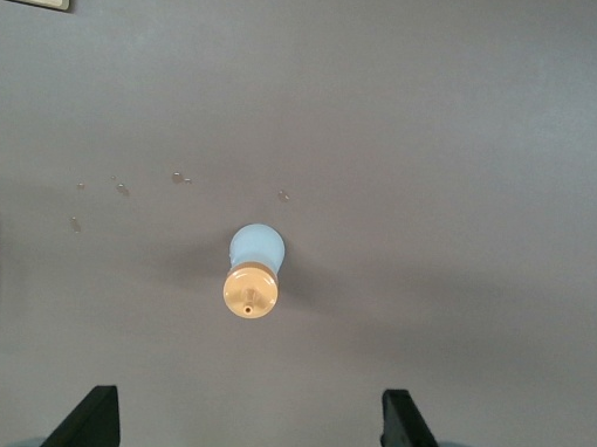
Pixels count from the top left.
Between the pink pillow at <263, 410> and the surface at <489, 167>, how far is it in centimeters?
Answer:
can't see any pink pillow
Less than 120 cm between the lens and the surface at <584, 88>?
Answer:
yes
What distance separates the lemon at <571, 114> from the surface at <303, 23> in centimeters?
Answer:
not found
Work out how far the surface at <432, 145> is from the camera's viewpoint. In centimeters, please.
Answer:
56.8 cm
Locate a bottle with one point.
Answer:
<253, 270>
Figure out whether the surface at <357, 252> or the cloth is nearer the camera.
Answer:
no cloth in this image
